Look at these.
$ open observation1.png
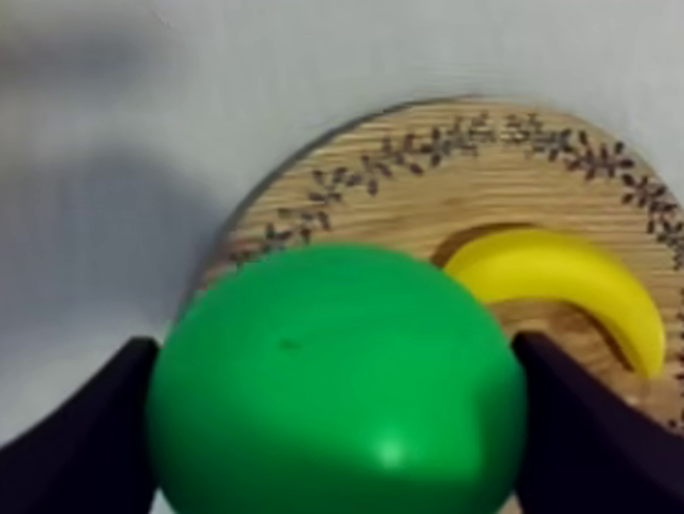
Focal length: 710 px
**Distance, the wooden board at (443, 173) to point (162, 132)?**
14.3 centimetres

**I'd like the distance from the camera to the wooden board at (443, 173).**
36.1 centimetres

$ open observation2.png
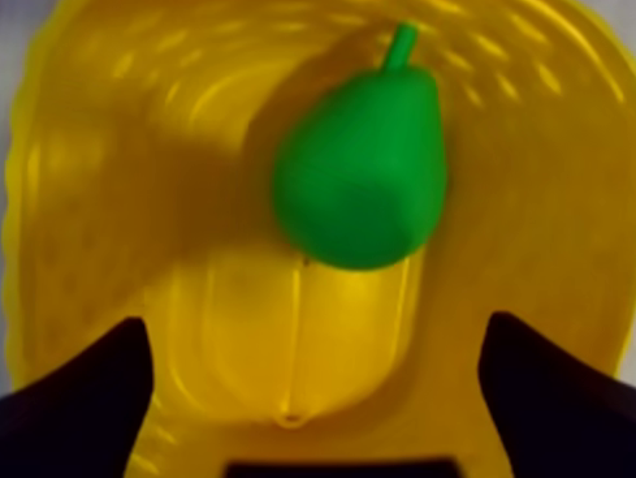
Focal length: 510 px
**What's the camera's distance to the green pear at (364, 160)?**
17.3 centimetres

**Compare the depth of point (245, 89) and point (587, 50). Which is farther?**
Point (245, 89)

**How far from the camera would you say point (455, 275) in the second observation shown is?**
23.1 centimetres

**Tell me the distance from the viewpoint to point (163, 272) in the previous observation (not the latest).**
34.8 centimetres

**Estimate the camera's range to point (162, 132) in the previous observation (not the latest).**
34.0 centimetres

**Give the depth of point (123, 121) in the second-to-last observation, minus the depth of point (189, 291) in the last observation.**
11.3 centimetres

